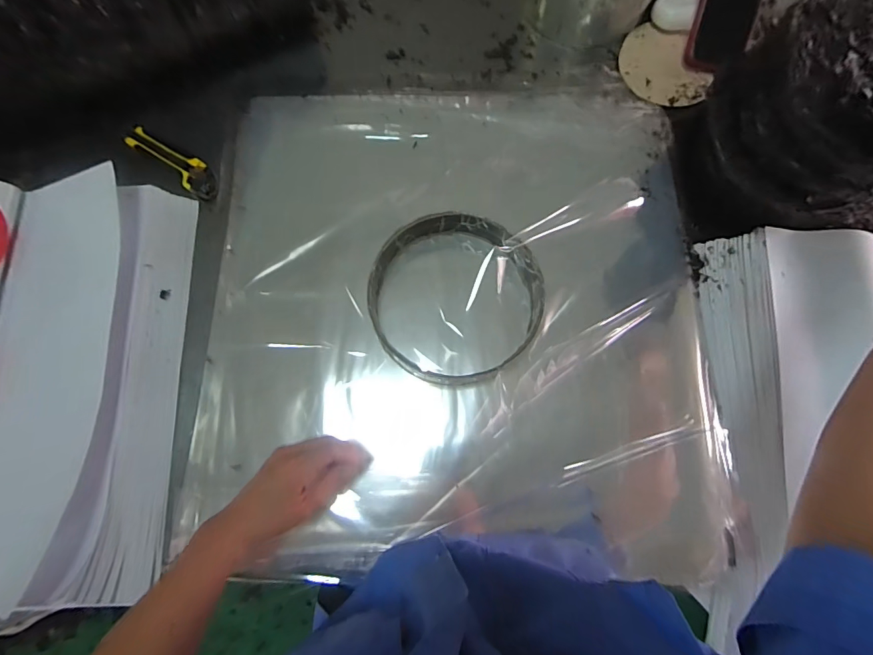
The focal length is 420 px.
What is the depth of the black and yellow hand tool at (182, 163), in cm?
54.5
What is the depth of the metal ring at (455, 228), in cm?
46.9
